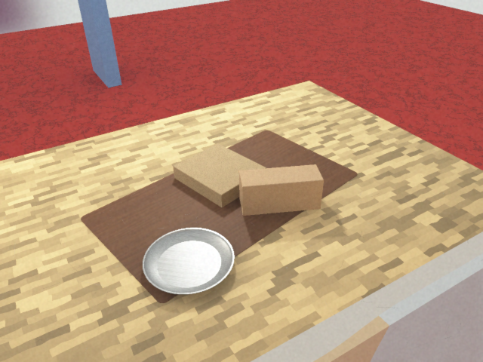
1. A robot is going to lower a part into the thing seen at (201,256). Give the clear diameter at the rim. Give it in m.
Approximately 0.132 meters
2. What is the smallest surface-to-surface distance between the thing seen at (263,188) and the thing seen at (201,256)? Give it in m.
Approximately 0.071 meters
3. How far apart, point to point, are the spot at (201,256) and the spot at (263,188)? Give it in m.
Approximately 0.154 meters
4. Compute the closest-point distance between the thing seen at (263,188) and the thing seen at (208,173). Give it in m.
Approximately 0.004 meters
